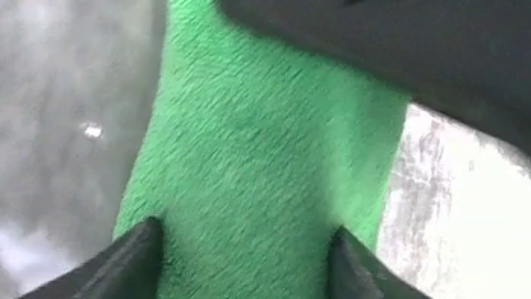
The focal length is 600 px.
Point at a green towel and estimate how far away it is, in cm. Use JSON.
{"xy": [272, 143], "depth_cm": 13.7}
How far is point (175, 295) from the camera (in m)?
0.143
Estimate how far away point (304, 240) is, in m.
0.140
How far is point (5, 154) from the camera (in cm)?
14.1
